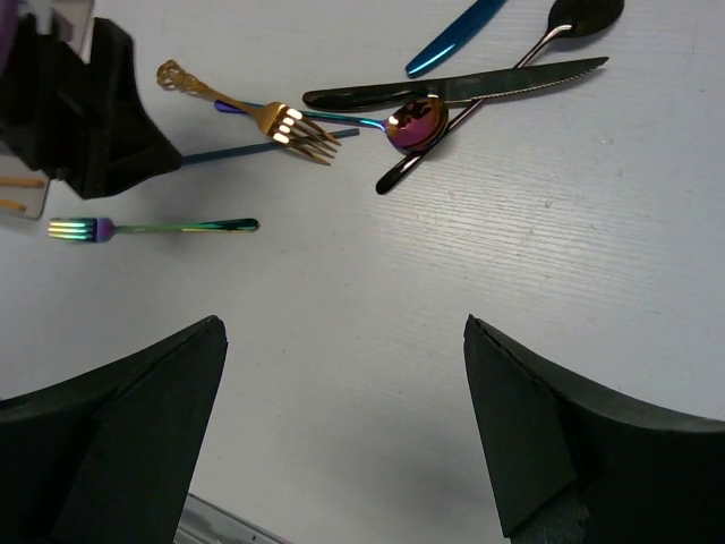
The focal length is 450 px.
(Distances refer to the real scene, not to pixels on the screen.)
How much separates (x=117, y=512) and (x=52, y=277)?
42.8cm

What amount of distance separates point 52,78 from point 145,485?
0.761ft

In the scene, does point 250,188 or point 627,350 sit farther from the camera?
point 250,188

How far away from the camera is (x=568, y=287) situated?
0.288 m

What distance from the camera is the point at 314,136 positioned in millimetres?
343

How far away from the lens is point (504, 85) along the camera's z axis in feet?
1.006

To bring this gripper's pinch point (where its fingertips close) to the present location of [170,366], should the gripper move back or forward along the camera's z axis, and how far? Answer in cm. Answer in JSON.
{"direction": "back", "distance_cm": 4.3}

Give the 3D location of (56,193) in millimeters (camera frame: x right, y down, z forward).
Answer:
(-304, -85, 434)

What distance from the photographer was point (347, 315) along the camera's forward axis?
1.087ft

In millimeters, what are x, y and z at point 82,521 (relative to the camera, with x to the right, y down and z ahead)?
(-48, 42, 75)

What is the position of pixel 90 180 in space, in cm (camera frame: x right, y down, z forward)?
(-16.1, -5.8, 26.0)

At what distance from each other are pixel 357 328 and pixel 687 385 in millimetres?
211

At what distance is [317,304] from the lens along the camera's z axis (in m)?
0.339

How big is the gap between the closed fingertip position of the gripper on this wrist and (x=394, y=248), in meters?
0.182

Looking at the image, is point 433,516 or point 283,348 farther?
point 283,348

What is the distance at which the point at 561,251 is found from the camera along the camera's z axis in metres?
0.291

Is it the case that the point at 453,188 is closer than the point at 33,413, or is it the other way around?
the point at 33,413

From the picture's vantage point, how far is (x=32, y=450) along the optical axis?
0.204ft

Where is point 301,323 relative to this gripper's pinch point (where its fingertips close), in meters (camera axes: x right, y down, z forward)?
(-0.041, 0.018, 0.193)

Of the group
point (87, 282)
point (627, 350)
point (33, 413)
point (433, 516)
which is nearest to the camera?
point (33, 413)

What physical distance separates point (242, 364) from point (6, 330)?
275mm

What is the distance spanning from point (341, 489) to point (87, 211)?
1.126 feet

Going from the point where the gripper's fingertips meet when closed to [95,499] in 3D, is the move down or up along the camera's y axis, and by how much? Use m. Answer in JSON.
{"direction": "down", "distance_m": 0.022}

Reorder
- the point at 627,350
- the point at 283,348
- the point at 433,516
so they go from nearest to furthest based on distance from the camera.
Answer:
the point at 627,350
the point at 433,516
the point at 283,348

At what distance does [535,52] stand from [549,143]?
6.5 cm

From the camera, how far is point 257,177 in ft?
1.199

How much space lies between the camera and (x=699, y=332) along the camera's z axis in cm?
26.3
